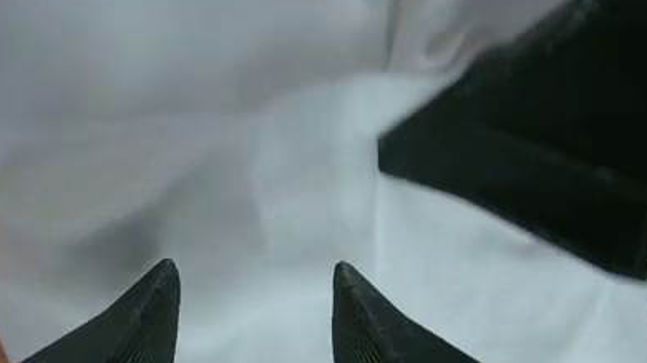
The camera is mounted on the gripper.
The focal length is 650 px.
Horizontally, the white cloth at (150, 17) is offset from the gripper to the left.
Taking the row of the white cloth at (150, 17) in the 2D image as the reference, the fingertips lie below it.
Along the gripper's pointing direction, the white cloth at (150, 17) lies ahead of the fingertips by 0.065m.
